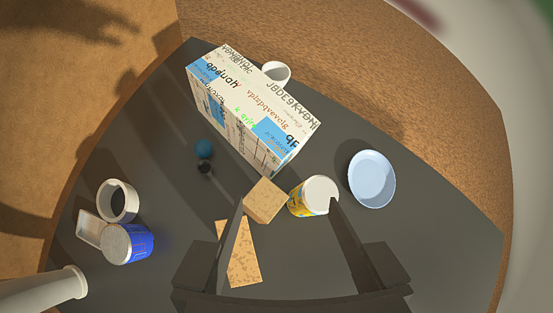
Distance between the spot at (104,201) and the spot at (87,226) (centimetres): 10.1
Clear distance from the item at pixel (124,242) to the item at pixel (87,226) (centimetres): 4.7
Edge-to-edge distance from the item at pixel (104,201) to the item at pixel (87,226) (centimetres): 1.1
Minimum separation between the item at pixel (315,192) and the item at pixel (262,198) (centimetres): 2.9
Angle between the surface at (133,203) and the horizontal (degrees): 90
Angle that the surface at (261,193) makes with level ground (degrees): 0
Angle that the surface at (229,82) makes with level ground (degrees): 0
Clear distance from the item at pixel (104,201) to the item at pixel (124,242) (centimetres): 1.4
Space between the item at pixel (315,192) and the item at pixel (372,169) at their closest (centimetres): 8.5
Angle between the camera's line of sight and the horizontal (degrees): 69
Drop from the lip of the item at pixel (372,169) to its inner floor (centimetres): 1.5
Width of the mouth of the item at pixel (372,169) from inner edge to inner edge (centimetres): 14.6
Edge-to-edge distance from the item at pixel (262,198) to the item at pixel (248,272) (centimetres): 1.1
